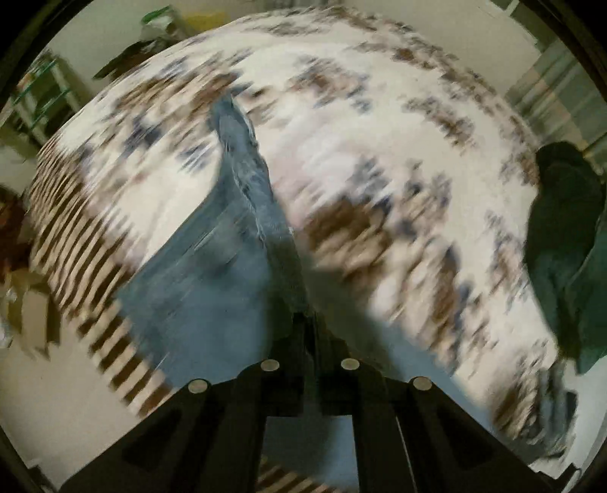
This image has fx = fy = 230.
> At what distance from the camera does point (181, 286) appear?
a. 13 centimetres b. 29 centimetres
b
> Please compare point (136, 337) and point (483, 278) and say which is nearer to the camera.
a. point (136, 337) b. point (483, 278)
a
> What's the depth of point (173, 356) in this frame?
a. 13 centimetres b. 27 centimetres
b
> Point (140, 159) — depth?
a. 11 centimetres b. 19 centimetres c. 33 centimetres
c
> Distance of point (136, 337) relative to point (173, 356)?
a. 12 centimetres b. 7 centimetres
b
